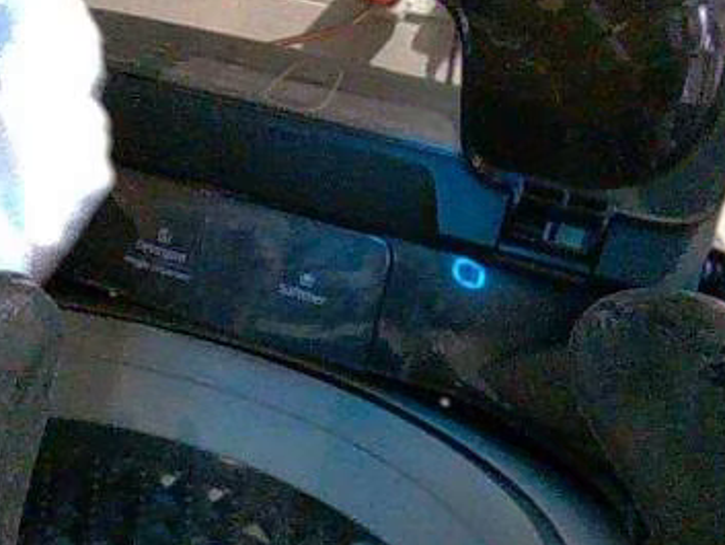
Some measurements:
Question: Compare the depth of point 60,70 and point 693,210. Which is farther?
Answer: Comparing point 693,210 and point 60,70, the more distant object is point 693,210.

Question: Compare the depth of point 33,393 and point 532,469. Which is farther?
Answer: Comparing point 532,469 and point 33,393, the more distant object is point 532,469.

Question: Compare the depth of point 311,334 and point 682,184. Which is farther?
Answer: Comparing point 682,184 and point 311,334, the more distant object is point 311,334.

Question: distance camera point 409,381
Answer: Measured from the camera, point 409,381 is 49 centimeters away.

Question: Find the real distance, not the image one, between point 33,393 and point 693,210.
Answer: Straight-line distance, point 33,393 to point 693,210: 40 centimeters.

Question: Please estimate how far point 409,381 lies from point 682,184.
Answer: Measured in 3D, the distance from point 409,381 to point 682,184 is 18 centimeters.

